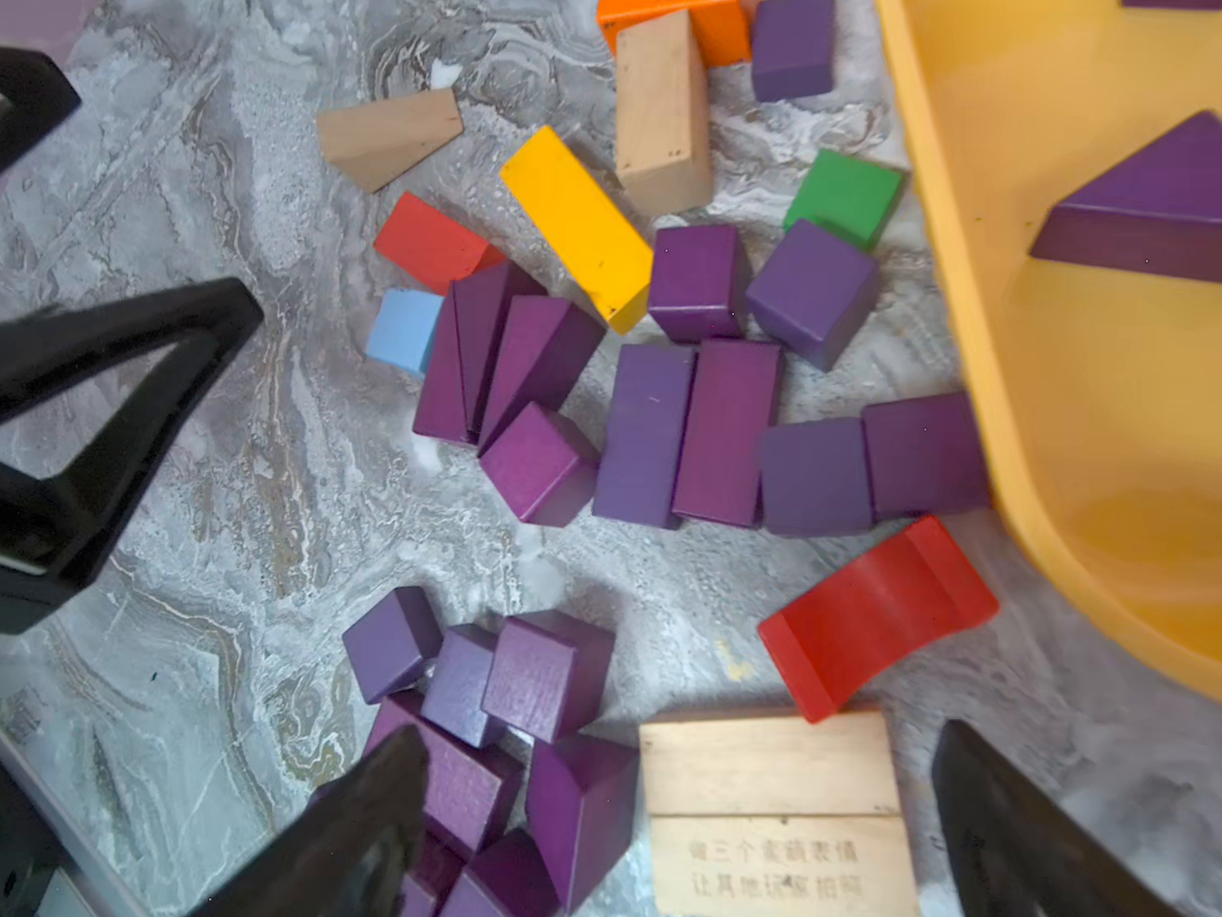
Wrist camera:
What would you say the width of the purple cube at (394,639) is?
Looks like 3.5 centimeters.
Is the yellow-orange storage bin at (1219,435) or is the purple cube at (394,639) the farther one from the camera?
The purple cube, it's more distant.
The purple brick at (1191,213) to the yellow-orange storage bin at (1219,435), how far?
5.8 centimeters
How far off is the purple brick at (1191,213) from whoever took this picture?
13.9 centimeters, roughly.
